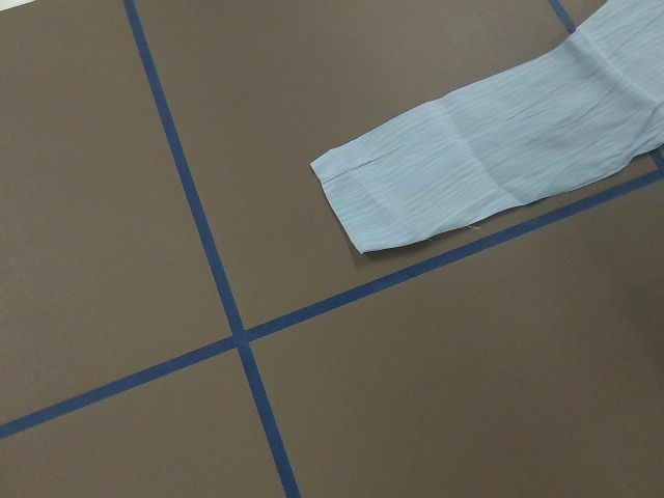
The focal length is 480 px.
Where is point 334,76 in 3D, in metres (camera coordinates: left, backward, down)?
(-0.002, -0.458, -0.167)

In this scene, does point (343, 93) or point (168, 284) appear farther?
point (343, 93)

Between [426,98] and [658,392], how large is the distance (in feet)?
1.02

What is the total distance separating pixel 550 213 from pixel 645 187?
92 mm

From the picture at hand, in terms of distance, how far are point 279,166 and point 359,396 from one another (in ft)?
0.68

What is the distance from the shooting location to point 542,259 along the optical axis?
404mm

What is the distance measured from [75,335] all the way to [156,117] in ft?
0.67

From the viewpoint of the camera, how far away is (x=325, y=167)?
16.84 inches

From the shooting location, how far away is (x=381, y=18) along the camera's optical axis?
47.9cm

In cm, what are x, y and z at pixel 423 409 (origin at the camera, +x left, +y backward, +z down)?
(-7.0, -36.8, 12.0)

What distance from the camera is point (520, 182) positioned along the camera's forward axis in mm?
423

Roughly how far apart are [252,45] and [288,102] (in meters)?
0.07

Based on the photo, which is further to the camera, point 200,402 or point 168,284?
point 168,284

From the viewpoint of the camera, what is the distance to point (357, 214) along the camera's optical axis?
0.41 metres

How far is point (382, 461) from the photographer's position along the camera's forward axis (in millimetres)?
357

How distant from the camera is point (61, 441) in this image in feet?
1.18

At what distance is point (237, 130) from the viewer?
17.35 inches

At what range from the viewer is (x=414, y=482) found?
35.3 centimetres

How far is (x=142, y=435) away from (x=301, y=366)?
128 millimetres

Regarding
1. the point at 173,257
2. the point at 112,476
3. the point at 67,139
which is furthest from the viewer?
the point at 67,139

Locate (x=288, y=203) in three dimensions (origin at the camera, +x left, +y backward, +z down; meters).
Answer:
(0.038, -0.419, -0.042)

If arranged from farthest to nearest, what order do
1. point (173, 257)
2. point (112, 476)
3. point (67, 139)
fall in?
point (67, 139)
point (173, 257)
point (112, 476)
